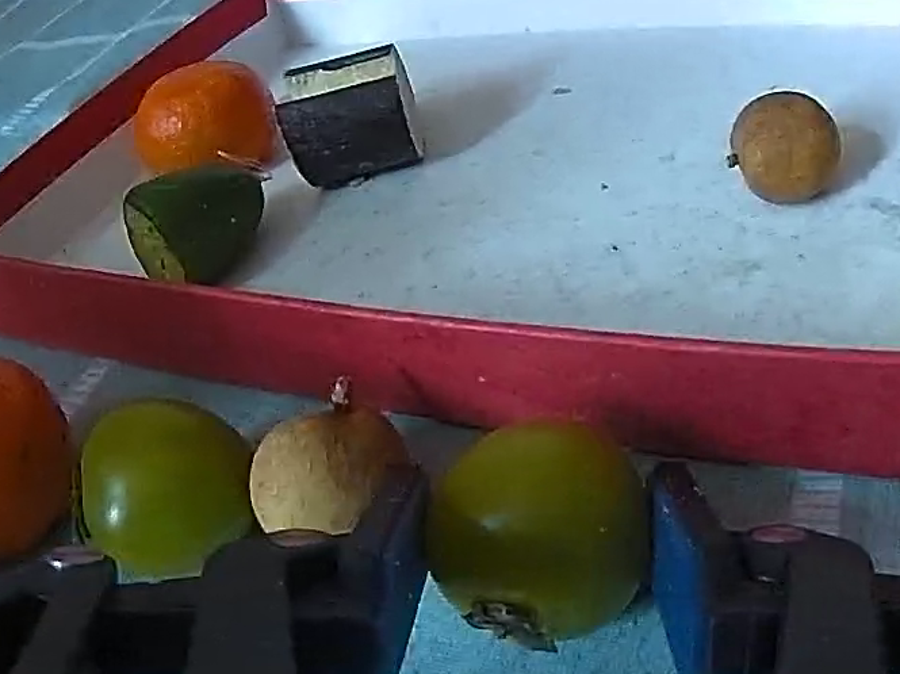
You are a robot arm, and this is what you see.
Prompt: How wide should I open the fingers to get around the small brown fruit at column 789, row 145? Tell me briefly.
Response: Just about 1.0 inches.

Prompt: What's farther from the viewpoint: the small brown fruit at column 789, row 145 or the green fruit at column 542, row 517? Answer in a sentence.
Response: The small brown fruit, it's more distant.

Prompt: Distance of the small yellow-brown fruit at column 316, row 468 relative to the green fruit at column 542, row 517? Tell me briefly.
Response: Around 2.1 inches, point to point.

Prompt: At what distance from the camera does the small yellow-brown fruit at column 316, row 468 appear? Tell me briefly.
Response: Roughly 6.5 inches from the viewpoint.

